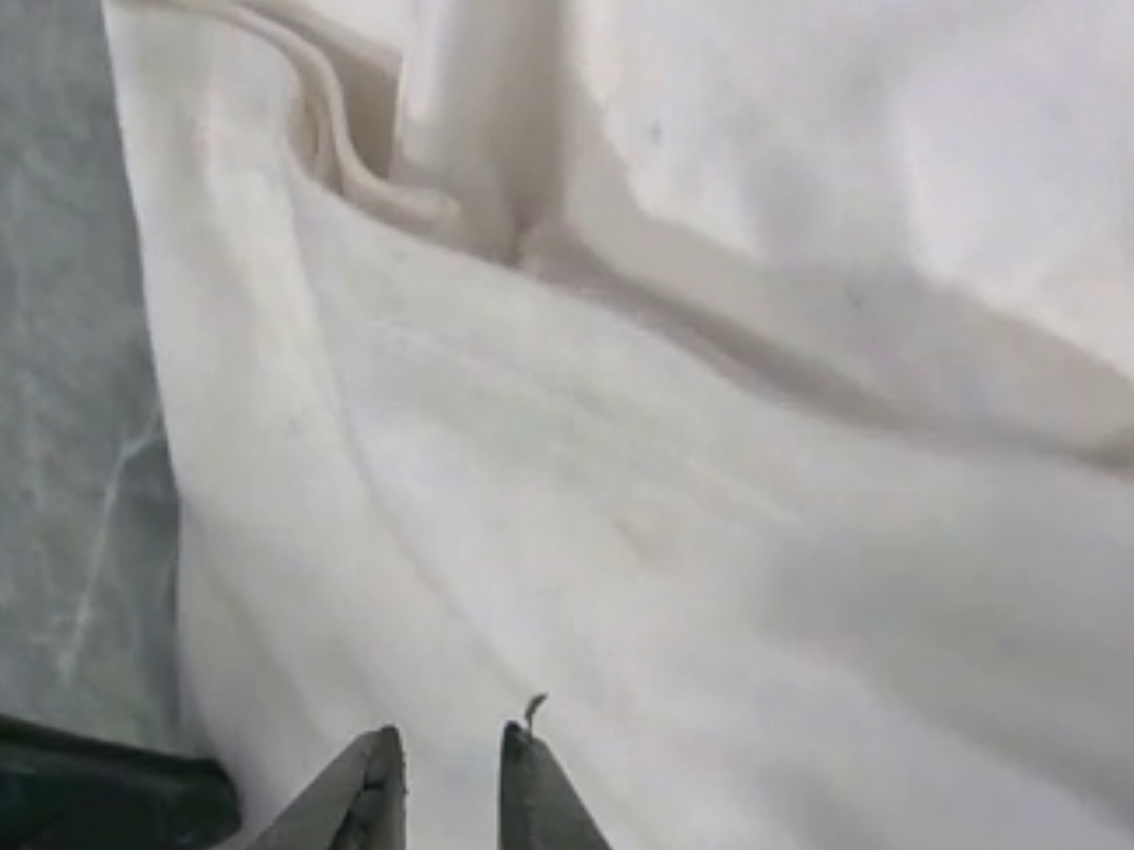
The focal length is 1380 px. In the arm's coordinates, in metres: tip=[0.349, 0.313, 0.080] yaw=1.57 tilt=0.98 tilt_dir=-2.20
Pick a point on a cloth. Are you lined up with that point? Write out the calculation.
Cloth: pixel (799, 260)
Spot straight below the gripper: (779, 641)
Error right in the image: about -0.004 m
Error up in the image: about 0.048 m
Image right, in the arm's axes = (cos(yaw), sin(yaw)) = (cos(1.57), sin(1.57)) = (0.001, 1.000)
Image up, in the arm's axes = (-sin(yaw), cos(yaw)) = (-1.000, 0.001)
Move = error right * image right + error up * image up = -0.004 * (0.001, 1.000) + 0.048 * (-1.000, 0.001) = (-0.048, -0.004) m
New position = tip + move = (0.349, 0.313) + (-0.048, -0.004) = (0.301, 0.309) m
Length of the move = sqrt((-0.048)^2 + (-0.004)^2) = 0.048 m
Lined up (within 0.02 m)? 0.048 >= 0.02, so no
